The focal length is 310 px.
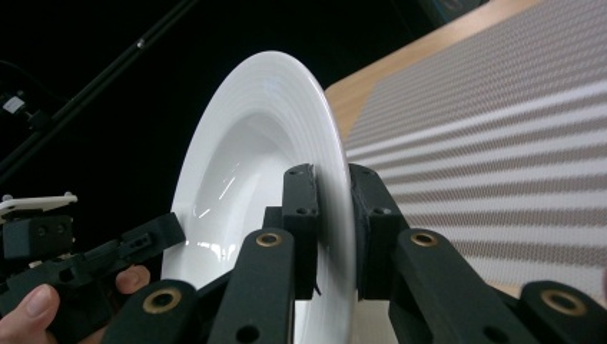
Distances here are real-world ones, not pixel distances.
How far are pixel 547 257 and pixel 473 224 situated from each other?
4.8cm

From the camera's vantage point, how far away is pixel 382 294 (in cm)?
7.8

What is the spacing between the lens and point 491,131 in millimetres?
249

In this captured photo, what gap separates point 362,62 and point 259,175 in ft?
4.521

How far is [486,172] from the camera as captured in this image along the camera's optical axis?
0.228m

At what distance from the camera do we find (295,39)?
4.450 ft

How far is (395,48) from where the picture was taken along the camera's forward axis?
1381mm

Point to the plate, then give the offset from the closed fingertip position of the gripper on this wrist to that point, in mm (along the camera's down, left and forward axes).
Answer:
[265,178], offset (-2, 31, 76)

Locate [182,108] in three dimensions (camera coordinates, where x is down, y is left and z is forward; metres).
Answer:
(-0.229, 0.434, 1.120)

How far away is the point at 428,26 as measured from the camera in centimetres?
131.3

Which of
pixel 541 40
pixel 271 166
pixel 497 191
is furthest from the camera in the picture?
pixel 541 40

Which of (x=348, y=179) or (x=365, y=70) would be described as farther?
(x=365, y=70)

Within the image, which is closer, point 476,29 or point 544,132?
point 544,132

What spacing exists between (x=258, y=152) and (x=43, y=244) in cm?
19.2

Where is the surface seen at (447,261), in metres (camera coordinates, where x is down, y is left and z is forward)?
(0.018, -0.029, 0.062)

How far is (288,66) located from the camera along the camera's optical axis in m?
0.131

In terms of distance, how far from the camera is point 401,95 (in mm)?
400

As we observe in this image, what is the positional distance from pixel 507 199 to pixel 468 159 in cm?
5.4
